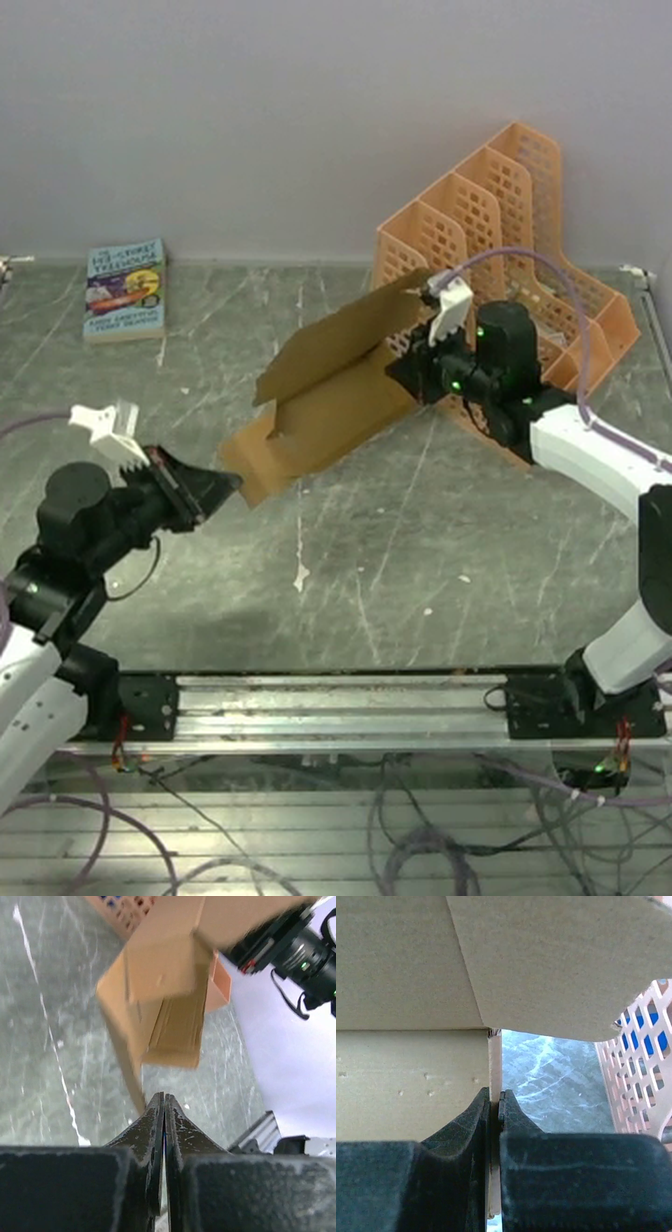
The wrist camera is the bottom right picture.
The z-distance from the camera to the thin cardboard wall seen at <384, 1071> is 190 millimetres.
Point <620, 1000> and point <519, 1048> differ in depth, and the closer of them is point <620, 1000>.
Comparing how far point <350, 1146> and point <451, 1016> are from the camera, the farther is point <451, 1016>.
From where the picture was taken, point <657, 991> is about 146 millimetres away.
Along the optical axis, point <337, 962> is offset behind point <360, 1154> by 54 millimetres.
